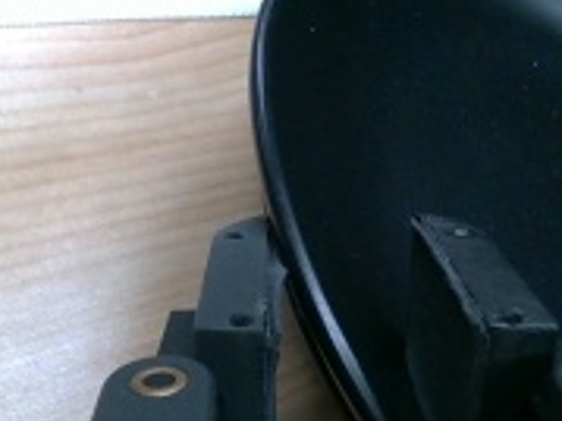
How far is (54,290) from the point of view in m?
0.146

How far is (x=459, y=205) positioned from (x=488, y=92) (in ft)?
0.141

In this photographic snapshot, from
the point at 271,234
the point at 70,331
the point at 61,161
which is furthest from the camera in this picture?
the point at 61,161

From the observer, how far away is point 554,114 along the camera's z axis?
0.210 m

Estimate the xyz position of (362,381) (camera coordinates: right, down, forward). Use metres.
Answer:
(0.010, 0.021, 0.085)

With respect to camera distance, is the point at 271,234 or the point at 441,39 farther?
the point at 441,39

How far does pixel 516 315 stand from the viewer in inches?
2.93

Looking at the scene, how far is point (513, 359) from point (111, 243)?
0.106m

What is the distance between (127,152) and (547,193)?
0.388 feet

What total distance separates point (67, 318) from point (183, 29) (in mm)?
102

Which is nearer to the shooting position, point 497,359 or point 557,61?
point 497,359

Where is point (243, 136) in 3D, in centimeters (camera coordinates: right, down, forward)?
(-1.1, -2.1, 19.2)

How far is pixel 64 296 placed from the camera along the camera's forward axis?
0.146 m

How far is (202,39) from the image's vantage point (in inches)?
8.23

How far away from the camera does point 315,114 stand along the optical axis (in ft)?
0.497

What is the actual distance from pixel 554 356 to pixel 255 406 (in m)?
0.033

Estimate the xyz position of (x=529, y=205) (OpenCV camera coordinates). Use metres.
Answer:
(0.070, -0.001, 0.191)

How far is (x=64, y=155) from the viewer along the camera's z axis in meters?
0.166

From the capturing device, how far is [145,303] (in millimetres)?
152

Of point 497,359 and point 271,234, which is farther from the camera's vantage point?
point 271,234

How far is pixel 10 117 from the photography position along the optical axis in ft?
0.548

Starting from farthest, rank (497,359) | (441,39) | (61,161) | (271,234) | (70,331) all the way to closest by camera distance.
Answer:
(441,39) > (61,161) > (70,331) > (271,234) > (497,359)

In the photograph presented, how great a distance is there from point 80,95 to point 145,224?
0.136 feet
